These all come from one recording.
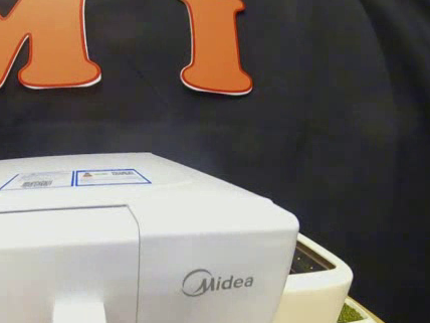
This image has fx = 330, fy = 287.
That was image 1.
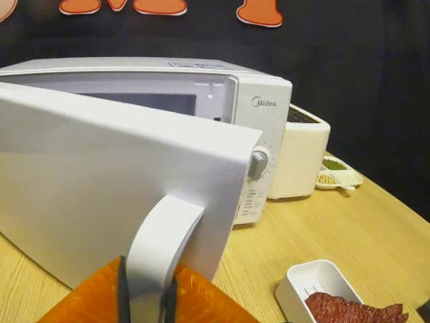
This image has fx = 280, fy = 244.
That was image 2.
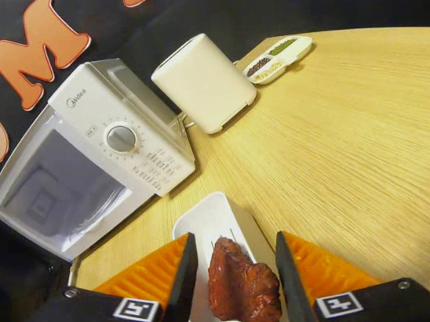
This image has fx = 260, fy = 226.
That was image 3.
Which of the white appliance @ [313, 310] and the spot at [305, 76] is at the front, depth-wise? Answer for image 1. The white appliance @ [313, 310].
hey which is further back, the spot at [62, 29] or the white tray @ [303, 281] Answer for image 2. The spot at [62, 29] is further.
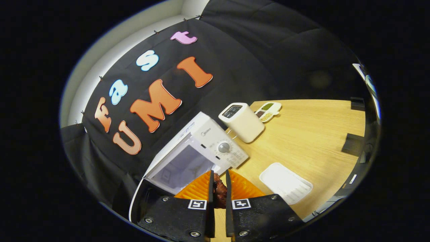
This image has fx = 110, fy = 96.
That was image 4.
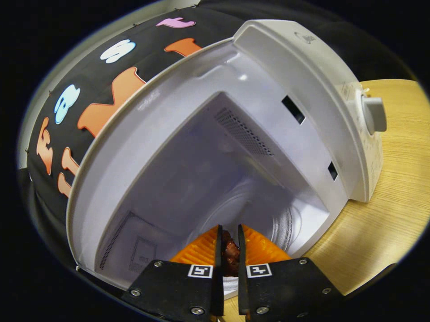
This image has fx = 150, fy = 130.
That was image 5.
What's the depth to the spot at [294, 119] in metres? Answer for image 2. Estimated at 0.494 m.
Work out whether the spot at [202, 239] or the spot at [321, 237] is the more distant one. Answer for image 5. That would be the spot at [321, 237].
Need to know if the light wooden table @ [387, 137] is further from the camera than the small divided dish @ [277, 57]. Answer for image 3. no
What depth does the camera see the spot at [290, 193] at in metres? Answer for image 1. That's 0.759 m.
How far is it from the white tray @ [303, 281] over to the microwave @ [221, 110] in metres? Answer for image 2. They're about 0.266 m apart.
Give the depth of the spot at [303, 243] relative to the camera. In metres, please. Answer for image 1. 0.334 m or so.
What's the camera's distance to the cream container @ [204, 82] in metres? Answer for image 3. It's about 0.384 m away.
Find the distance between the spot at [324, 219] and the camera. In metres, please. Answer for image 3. I'd say 0.202 m.
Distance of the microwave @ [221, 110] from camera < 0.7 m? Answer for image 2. yes
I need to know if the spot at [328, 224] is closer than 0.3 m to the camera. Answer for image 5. yes
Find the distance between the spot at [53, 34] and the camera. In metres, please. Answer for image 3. Close to 0.604 m.
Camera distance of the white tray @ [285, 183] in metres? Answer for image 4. I'd estimate 0.225 m.
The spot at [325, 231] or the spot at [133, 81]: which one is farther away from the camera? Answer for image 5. Farther: the spot at [133, 81]
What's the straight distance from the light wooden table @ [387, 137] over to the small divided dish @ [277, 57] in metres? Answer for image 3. I get 0.340 m.
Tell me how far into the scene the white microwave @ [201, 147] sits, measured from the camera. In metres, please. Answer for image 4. 0.343 m or so.
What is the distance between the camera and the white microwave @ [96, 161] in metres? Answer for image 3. Roughly 0.351 m from the viewpoint.
